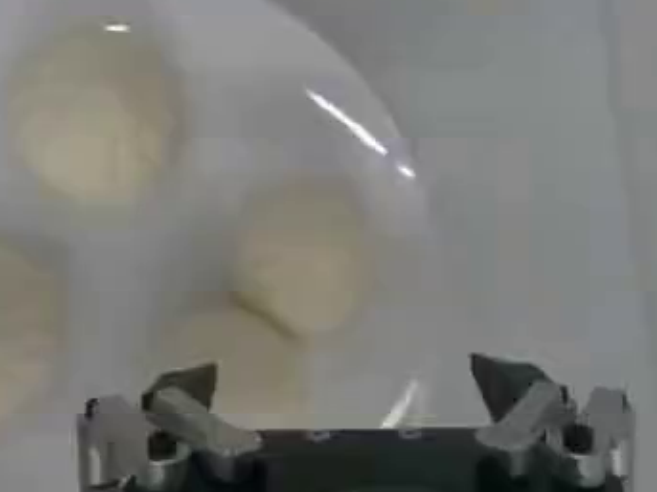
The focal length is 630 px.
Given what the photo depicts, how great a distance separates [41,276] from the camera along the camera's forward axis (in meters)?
0.285

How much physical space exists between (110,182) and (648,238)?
0.384 metres

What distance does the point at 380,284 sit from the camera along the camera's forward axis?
0.354 metres

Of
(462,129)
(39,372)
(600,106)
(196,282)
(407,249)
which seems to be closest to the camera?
(39,372)

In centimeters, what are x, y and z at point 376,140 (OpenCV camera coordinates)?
(2.7, -5.9, 34.9)

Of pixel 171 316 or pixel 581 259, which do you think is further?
pixel 581 259

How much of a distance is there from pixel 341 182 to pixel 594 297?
215 mm

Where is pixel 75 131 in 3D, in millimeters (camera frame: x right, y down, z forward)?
(-122, -55, 296)

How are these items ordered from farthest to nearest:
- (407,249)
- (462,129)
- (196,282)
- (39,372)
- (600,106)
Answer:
(600,106) > (462,129) > (407,249) > (196,282) > (39,372)

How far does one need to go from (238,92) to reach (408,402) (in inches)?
7.55

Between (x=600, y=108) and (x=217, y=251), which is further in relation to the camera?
(x=600, y=108)

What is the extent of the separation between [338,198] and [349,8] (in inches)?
4.86

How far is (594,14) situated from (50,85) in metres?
0.398

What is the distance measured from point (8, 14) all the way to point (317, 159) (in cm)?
16.6

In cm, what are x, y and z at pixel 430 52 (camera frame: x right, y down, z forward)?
(6.6, -12.6, 40.4)

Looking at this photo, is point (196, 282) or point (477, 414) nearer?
point (196, 282)

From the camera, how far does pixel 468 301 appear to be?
0.393 meters

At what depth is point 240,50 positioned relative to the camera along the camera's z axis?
0.326 metres

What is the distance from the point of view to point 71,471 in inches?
11.08

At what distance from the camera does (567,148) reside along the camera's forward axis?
44.7cm

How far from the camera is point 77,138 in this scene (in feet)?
0.973

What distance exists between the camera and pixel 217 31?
32.0cm

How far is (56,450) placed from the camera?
28.0cm
